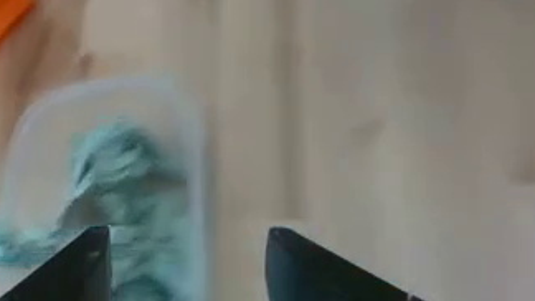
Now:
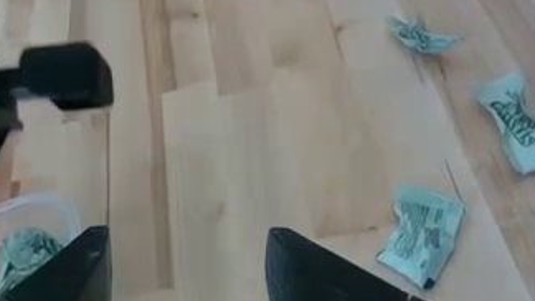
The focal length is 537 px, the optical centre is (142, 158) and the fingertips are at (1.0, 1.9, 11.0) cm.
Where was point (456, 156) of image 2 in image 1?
out of view
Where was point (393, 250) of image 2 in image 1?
out of view
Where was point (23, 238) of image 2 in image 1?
[107, 134]
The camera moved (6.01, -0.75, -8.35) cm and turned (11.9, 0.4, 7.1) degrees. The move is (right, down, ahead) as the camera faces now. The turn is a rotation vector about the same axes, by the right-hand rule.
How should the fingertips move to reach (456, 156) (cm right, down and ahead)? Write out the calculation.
Match in image 1: out of view, so can't triangulate
Depth by eye ≈ 29.5 cm
Right of the camera ≈ 17.4 cm
Down from the camera ≈ -0.1 cm
Offset = (right, down, depth) - fingertips = (17.4, -0.1, 29.5) - (1.0, 1.9, 11.0) = (16.4, -2.0, 18.5) cm
Between the fingers? no
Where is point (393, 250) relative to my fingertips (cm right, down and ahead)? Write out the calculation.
Match in image 1: out of view, so can't triangulate
Depth by eye ≈ 28.0 cm
Right of the camera = (x - centre x) × depth / focal length = (393 - 142) × 28.0 / 537 = 13.1 cm
Down from the camera = (y - centre y) × depth / focal length = (250 - 158) × 28.0 / 537 = 4.8 cm
Offset = (right, down, depth) - fingertips = (13.1, 4.8, 28.0) - (1.0, 1.9, 11.0) = (12.1, 2.9, 17.0) cm
Between the fingers? no
